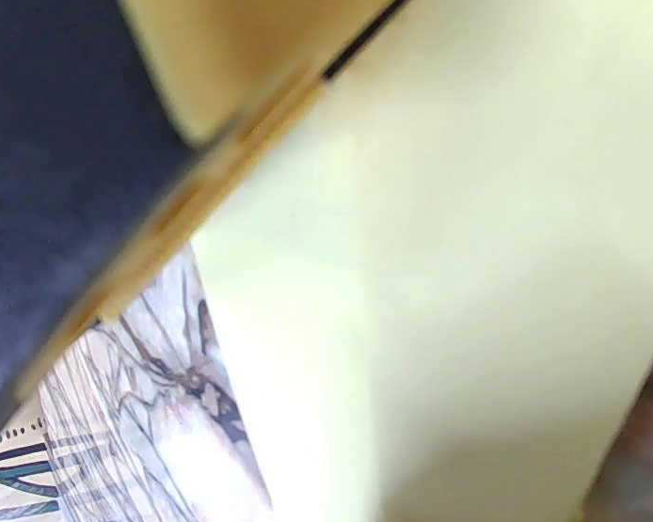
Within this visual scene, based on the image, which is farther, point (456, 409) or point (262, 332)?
point (262, 332)

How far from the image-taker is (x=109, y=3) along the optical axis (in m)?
0.03

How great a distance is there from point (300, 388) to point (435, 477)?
0.03 m

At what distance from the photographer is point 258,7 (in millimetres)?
32

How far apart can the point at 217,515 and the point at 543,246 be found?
0.439ft

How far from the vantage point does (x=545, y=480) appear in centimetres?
6.5

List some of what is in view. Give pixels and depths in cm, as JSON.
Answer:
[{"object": "paper plane", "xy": [485, 197], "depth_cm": 6.6}]

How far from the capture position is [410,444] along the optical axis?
0.08 meters

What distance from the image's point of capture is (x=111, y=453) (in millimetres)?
271

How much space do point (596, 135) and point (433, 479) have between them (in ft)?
0.16

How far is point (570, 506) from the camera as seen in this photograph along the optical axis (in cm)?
6.2

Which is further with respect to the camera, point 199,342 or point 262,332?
point 199,342

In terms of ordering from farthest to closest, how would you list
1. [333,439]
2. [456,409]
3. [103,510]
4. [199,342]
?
[103,510]
[199,342]
[333,439]
[456,409]

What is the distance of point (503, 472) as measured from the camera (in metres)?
0.07

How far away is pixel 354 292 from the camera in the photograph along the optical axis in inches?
3.47

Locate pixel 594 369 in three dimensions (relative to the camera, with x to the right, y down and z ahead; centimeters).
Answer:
(2.6, 1.1, 5.8)

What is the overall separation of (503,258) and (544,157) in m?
0.01

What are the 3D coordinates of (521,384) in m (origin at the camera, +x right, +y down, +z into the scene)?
(0.021, 0.014, 0.066)
